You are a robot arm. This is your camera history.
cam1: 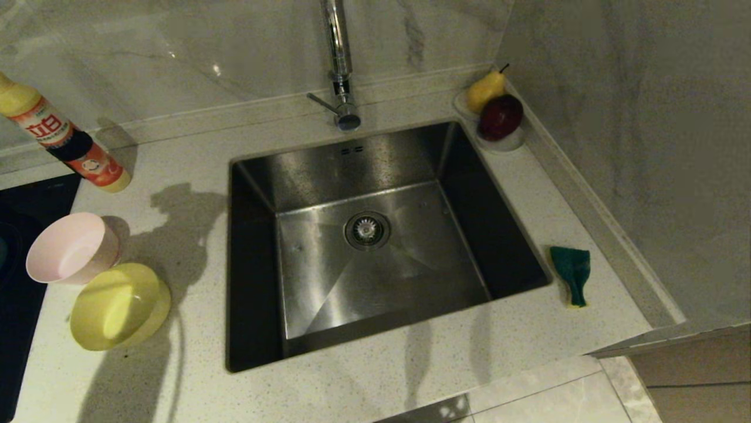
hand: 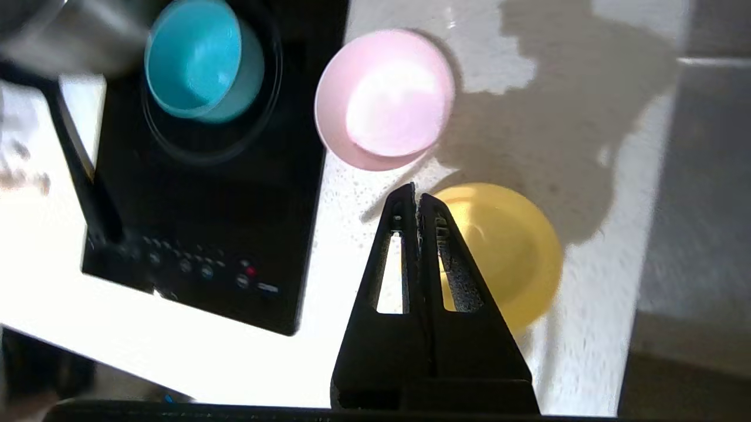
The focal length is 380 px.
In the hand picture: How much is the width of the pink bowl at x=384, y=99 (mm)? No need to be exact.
122
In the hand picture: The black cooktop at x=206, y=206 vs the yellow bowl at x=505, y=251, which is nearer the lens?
yellow bowl
